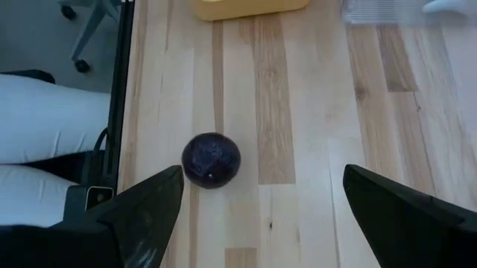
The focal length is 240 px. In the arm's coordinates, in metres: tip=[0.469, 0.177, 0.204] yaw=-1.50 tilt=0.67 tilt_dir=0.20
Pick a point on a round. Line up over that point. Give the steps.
Round: at (211, 159)
Where the gripper would land: (267, 199)
Error right in the picture ≈ -0.058 m
Error up in the picture ≈ 0.039 m
Picture right, in the arm's axes = (cos(yaw), sin(yaw)) = (cos(-1.50), sin(-1.50)) = (0.071, -0.997)
Picture up, in the arm's axes = (-sin(yaw), cos(yaw)) = (0.997, 0.071)
Move = error right × picture right + error up × picture up = -0.058 × (0.071, -0.997) + 0.039 × (0.997, 0.071) = (0.035, 0.061) m
Goal = tip + move = (0.469, 0.177) + (0.035, 0.061) = (0.504, 0.238) m
Distance to move = √(0.035² + 0.061²) = 0.070 m
Lined up before the move (within 0.02 m)? 0.070 ≥ 0.02, so no
